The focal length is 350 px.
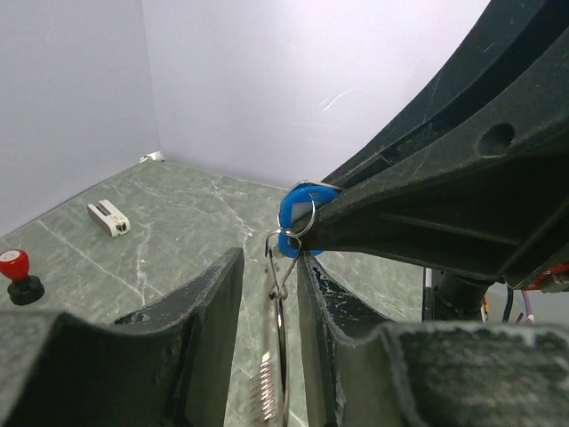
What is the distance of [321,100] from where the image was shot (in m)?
0.747

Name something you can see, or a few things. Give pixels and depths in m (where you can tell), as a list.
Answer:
- keyring [311,216]
- blue key [287,212]: 0.130 m

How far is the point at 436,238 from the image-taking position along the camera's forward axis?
5.18 inches

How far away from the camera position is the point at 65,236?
624 mm

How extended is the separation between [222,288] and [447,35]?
68.4 centimetres

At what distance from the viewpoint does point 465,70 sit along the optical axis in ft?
0.332

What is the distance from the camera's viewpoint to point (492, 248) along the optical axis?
0.409ft

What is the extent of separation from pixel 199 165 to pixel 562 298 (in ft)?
2.726

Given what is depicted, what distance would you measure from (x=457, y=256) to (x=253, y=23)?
2.392 ft

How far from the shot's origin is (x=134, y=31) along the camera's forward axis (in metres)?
0.783

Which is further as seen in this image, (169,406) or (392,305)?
(392,305)

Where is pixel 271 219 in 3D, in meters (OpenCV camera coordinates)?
(-0.024, 0.007, 0.710)

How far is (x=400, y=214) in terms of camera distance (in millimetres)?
119

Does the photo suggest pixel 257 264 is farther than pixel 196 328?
Yes

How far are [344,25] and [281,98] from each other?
0.196 metres

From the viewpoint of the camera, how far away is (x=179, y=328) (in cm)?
6.7

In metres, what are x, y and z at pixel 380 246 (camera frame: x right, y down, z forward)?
(0.038, 0.012, 0.136)

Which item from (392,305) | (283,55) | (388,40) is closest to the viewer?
(392,305)
